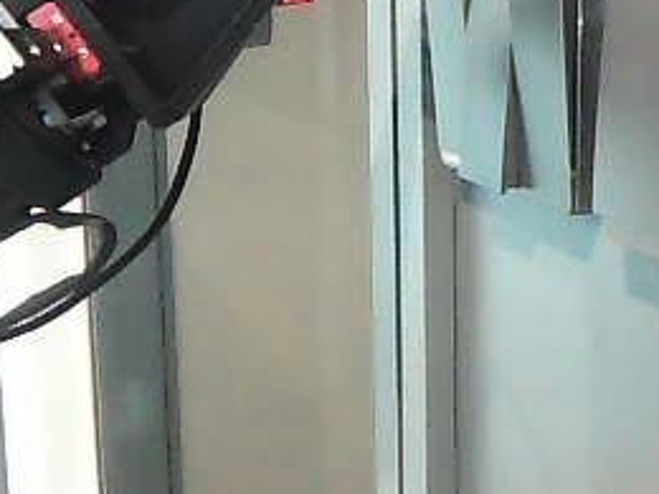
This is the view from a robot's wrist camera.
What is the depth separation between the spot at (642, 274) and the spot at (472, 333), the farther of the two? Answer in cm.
The spot at (472, 333) sits 10.3 cm further back.
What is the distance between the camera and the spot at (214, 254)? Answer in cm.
Its depth is about 180.3 cm.
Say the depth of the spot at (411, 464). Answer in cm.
Depth: 41.0 cm.
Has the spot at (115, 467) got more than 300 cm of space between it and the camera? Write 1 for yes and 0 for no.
0
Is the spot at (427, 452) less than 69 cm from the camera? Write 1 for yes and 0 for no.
1
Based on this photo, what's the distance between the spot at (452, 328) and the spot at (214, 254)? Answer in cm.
That's roughly 143.0 cm.
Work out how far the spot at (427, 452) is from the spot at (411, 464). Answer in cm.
Just about 1.6 cm.
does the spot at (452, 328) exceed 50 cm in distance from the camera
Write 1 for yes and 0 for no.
0
